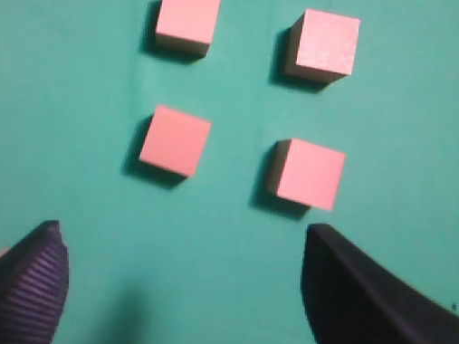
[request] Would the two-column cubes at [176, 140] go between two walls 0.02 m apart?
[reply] no
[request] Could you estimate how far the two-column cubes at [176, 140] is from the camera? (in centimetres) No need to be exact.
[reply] ~23 cm
